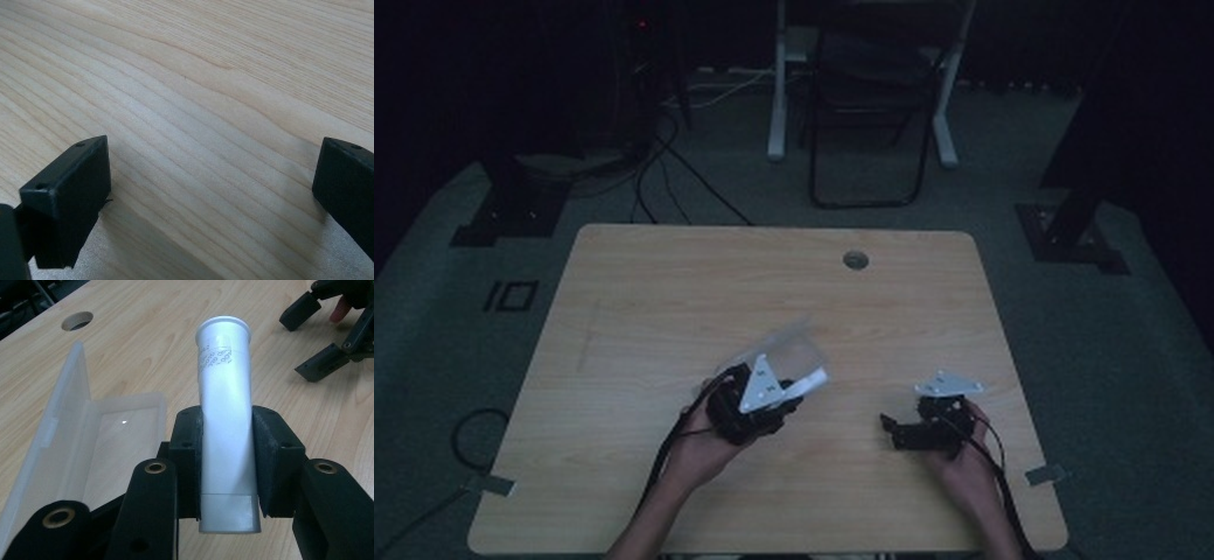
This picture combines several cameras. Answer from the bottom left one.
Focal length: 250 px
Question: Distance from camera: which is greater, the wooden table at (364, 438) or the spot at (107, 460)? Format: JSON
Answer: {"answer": "spot at (107, 460)"}

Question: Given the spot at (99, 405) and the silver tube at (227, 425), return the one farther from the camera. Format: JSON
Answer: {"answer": "spot at (99, 405)"}

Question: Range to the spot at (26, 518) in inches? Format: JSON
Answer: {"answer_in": 5.2}

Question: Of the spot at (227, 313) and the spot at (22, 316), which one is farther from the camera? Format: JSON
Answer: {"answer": "spot at (22, 316)"}

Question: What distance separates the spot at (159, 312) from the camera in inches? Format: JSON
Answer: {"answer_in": 14.2}

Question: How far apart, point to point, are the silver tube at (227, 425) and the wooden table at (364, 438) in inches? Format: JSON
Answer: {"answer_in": 6.4}

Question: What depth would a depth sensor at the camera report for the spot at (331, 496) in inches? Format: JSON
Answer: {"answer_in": 2.3}

